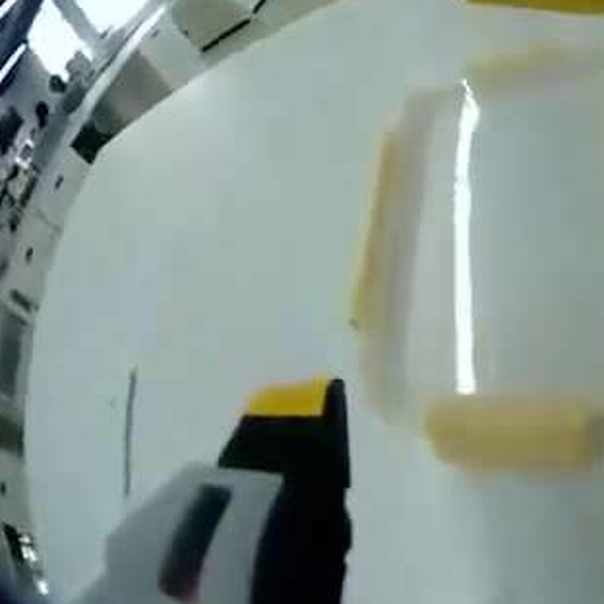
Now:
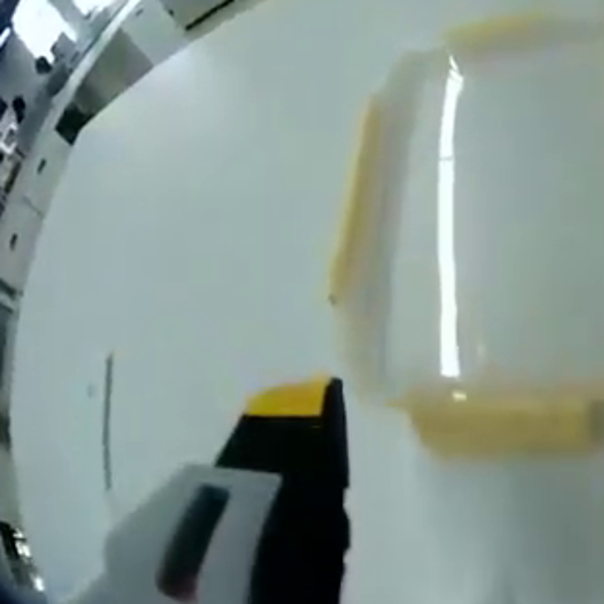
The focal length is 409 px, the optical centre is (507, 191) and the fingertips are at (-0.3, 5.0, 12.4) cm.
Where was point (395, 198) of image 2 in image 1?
[413, 228]
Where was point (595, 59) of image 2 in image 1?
[599, 93]
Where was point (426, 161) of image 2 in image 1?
[441, 193]
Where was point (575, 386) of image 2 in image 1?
[576, 401]
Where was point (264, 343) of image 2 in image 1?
[283, 362]
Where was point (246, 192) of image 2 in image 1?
[266, 219]
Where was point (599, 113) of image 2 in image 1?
[602, 146]
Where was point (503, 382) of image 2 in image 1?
[510, 397]
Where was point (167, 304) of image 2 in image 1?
[185, 322]
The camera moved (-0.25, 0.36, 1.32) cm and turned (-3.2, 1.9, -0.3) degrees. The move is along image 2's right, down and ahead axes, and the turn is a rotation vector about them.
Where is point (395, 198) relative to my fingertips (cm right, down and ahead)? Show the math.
Same point in image 1: (413, 228)
Lens distortion: small
With the camera's turn undone = (413, 228) rotated by (3.2, -1.9, 0.3) degrees = (399, 205)
Disparity in y = 205 - 198 = 7 px, too small to triangulate
Depth by eye ≈ 19.2 cm
Right of the camera = (x - centre x) * depth / focal length = (395 - 507) * 19.2 / 409 = -5.3 cm
Down from the camera = (y - centre y) * depth / focal length = (198 - 191) * 19.2 / 409 = 0.3 cm
Offset = (right, down, depth) - fingertips = (-5.3, 0.3, 19.2) - (-0.3, 5.0, 12.4) = (-5.0, -4.7, 6.8) cm
Is that point where the fingertips would close? no
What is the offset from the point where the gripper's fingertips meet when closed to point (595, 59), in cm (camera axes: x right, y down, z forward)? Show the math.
Same point in image 1: (599, 93)
Lens distortion: too large to triangulate
Depth by eye ≈ 21.1 cm
Right of the camera ≈ 4.8 cm
Down from the camera ≈ -7.2 cm
Offset = (right, down, depth) - fingertips = (4.8, -7.2, 21.1) - (-0.3, 5.0, 12.4) = (5.1, -12.2, 8.7) cm
Is that point where the fingertips would close? no
